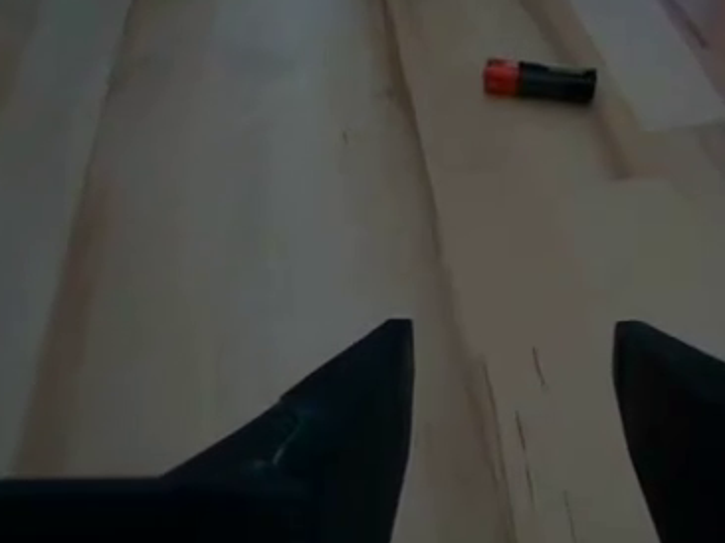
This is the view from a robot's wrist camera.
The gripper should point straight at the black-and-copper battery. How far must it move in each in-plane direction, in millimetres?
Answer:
right 16 mm, up 22 mm
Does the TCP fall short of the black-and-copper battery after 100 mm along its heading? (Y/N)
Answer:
Y
